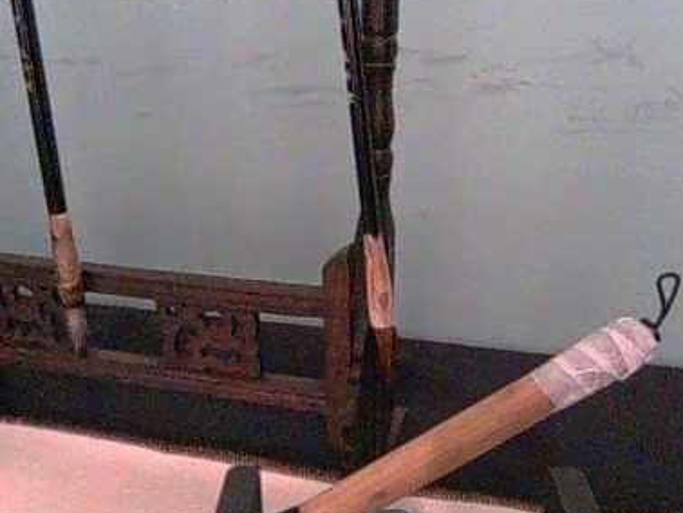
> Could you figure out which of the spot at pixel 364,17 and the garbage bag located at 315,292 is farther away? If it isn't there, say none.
none
